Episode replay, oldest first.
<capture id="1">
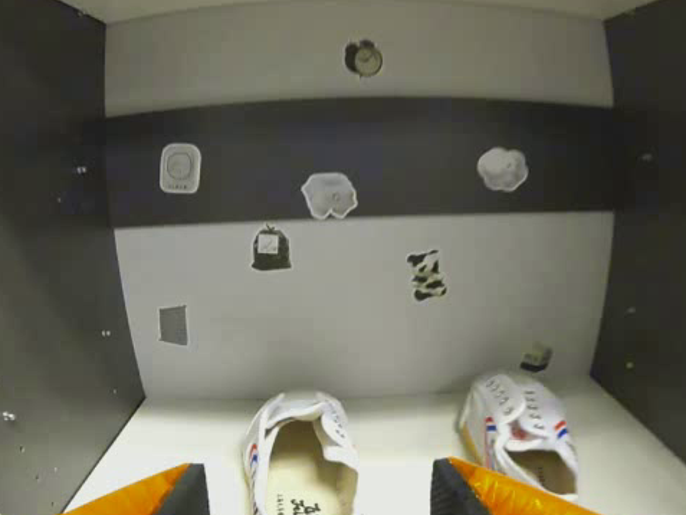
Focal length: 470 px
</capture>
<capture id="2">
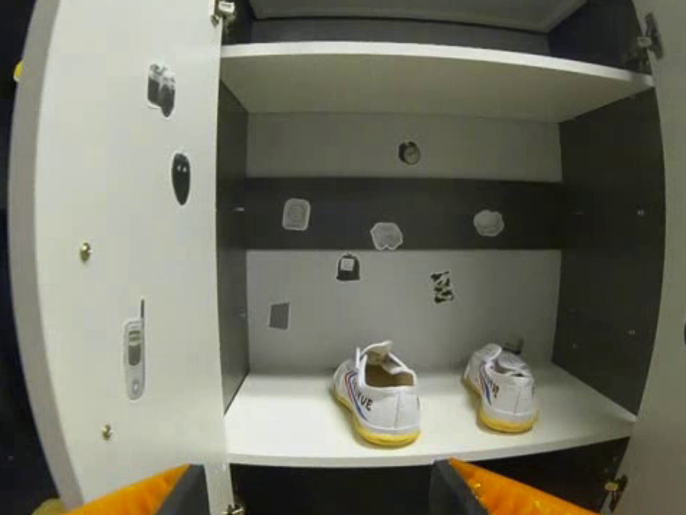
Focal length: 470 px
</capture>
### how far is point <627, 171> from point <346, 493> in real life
625mm

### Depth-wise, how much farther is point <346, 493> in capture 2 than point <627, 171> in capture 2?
105mm

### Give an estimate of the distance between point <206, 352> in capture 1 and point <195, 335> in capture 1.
23mm

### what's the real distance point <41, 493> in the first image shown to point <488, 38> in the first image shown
558mm

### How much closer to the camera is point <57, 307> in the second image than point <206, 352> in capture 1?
273mm

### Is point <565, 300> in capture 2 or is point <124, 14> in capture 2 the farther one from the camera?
Point <565, 300> in capture 2

